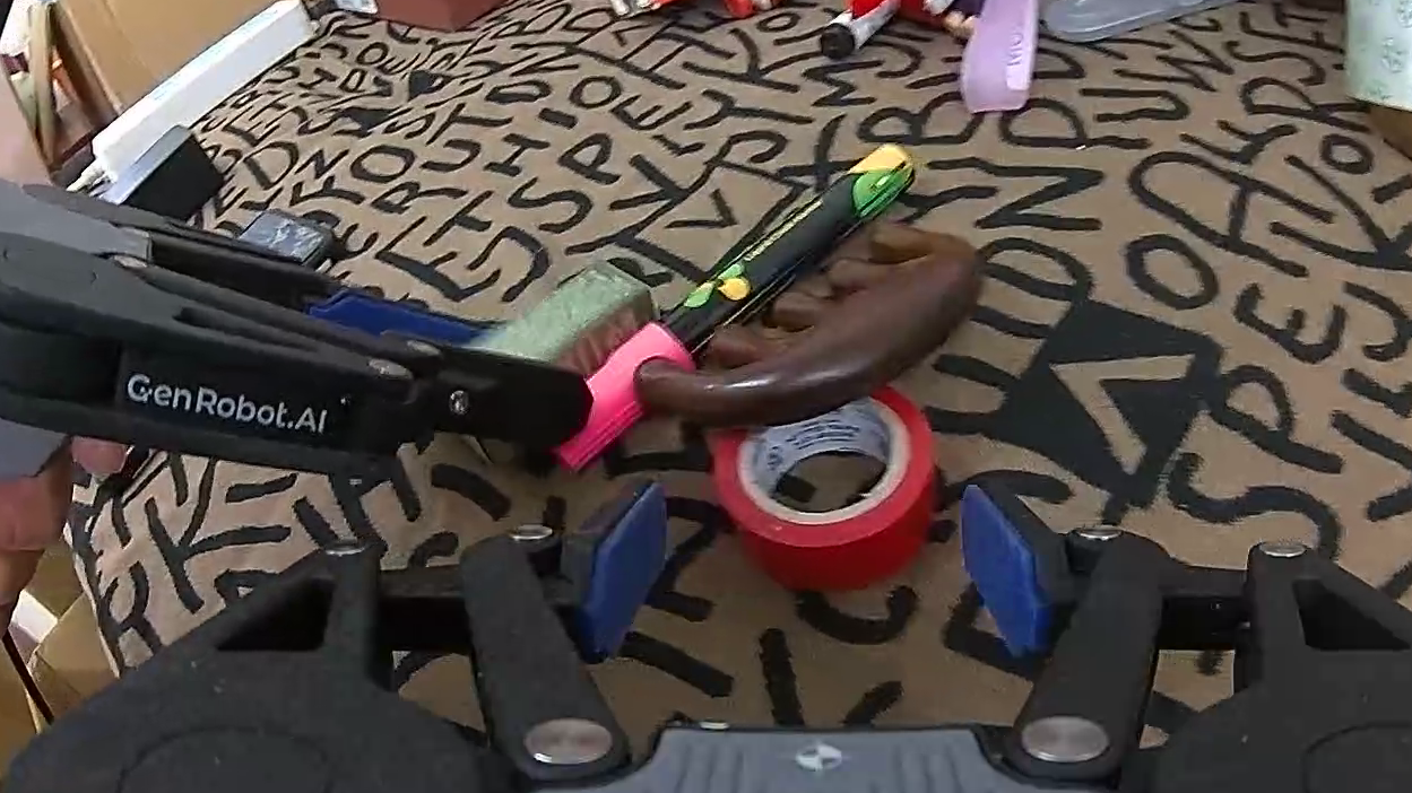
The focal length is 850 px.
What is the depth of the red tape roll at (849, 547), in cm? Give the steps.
Physical size ≈ 4.2 cm
Edges: (735, 524), (934, 472)
Size in pixels = √((934 − 735)² + (524 − 472)²) = 206 px
Distance from the camera = focal length × physical size ÷ size in pixels = 850 × 4.2 ÷ 206 = 17.3 cm
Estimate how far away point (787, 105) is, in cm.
33.0
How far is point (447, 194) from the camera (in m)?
0.325
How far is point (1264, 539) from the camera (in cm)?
16.2
